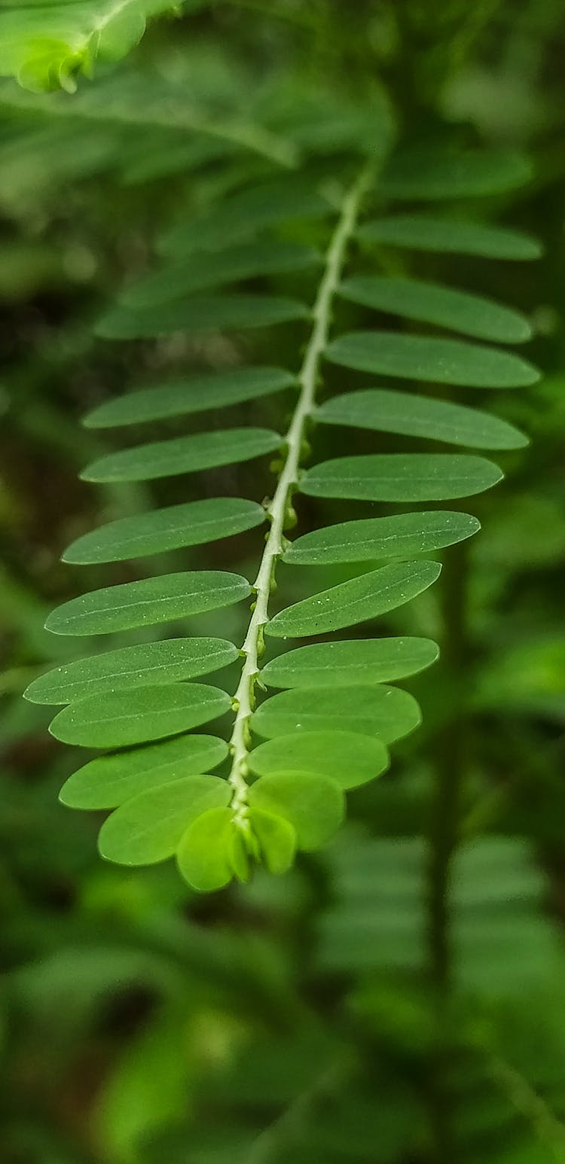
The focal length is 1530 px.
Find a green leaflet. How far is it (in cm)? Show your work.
Position in the image: (430, 360)
Edges: (328, 345), (537, 374)
Apparent size = √((537 − 328)² + (374 − 345)²) = 211 px
Actual size ≈ 1.7 cm
Distance = focal length × actual size ÷ apparent size = 1530 × 1.7 ÷ 211 = 12.3 cm
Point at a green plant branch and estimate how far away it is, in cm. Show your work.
Position in the image: (289, 482)
Edges: (238, 822), (368, 166)
Apparent size = √((368 − 238)² + (822 − 166)²) = 669 px
Actual size ≈ 5.0 cm
Distance = focal length × actual size ÷ apparent size = 1530 × 5.0 ÷ 669 = 11.4 cm
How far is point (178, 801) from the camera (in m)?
0.091
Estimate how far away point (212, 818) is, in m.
0.088
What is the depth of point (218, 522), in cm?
11.1
